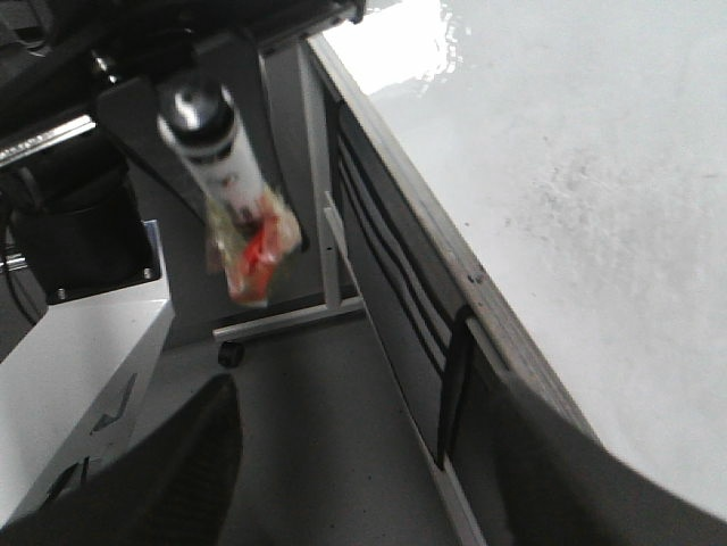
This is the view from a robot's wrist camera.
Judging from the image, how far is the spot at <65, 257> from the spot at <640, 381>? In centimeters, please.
about 40.6 centimeters
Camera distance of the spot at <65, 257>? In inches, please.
about 17.2 inches
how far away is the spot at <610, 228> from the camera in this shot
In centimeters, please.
about 29.3 centimeters
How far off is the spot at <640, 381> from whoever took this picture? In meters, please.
about 0.258 meters
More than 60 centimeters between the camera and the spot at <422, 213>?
no
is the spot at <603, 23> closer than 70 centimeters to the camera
yes
